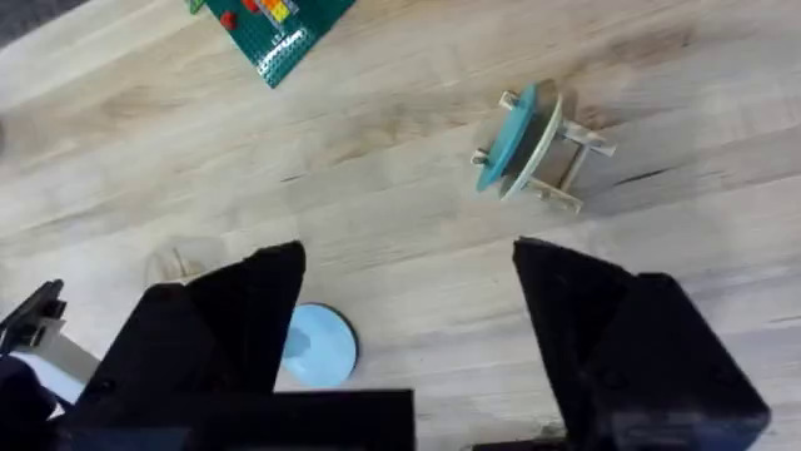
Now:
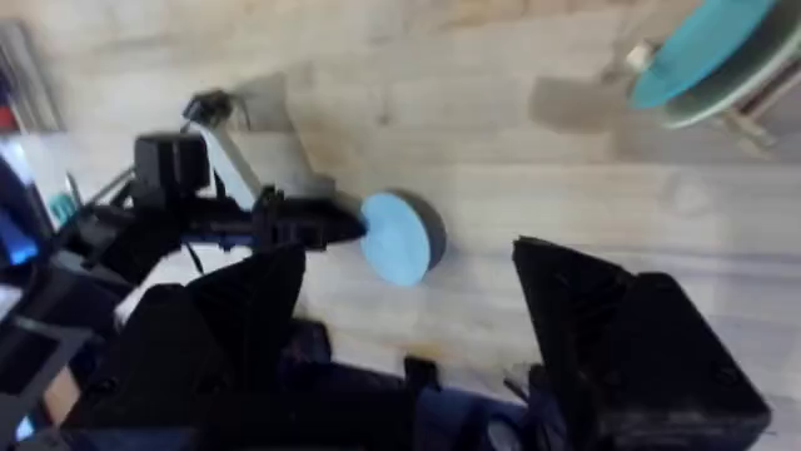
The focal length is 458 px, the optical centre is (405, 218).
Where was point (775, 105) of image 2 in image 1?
[578, 178]
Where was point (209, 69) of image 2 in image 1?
[144, 228]
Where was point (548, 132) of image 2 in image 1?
[431, 227]
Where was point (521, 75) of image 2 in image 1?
[401, 188]
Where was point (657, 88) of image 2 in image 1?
[485, 176]
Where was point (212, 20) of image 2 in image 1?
[145, 188]
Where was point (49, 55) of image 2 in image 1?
out of view
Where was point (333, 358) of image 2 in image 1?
out of view
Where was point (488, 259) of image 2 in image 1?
[410, 349]
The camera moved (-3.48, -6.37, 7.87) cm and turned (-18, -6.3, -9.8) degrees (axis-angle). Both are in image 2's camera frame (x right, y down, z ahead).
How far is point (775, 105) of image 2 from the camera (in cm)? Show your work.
Same point in image 1: (578, 178)
Lens distortion: small
Without the rotation = (578, 178) rotated by (18, 6.3, 9.8) degrees = (672, 58)
Parallax in x = 672 - 775 = -103 px
Pixels from centre = 672 - 405 = 267 px
Depth = (focal length * move right - pixels from centre * move ahead) / parallax = (458 * (-3.48) - 267 * 7.87) / (-103) = (-1593.84 - 2101.29) / (-103) = -3695.13 / (-103) = 35.9 cm
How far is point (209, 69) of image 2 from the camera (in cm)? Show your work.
Same point in image 1: (144, 228)
Lens distortion: small
Without the rotation = (144, 228) rotated by (18, 6.3, 9.8) degrees = (209, 43)
Parallax in y = 43 - 69 = -26 px
Pixels from centre = 43 - 218 = -175 px
Depth = (focal length * move down - pixels from centre * move ahead) / parallax = (458 * (-6.37) - (-175) * 7.87) / (-26) = (-2917.46 - (-1377.25)) / (-26) = -1540.21 / (-26) = 59.2 cm
